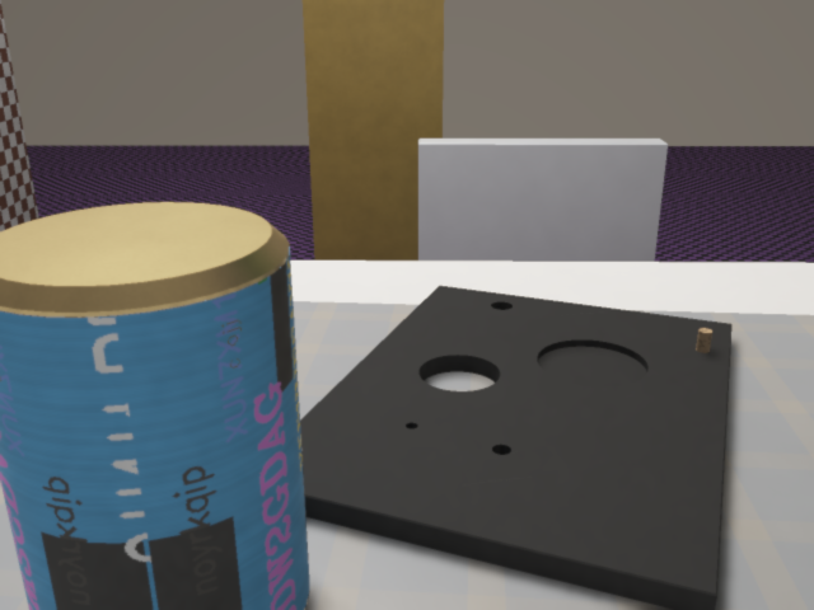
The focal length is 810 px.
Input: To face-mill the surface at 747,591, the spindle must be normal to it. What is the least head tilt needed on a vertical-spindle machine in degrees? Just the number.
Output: 0
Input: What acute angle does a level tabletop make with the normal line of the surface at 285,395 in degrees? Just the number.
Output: 0
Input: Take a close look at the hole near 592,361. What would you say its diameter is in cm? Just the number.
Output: 5
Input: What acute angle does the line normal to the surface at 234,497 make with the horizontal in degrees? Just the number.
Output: 0
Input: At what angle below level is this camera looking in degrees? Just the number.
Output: 22
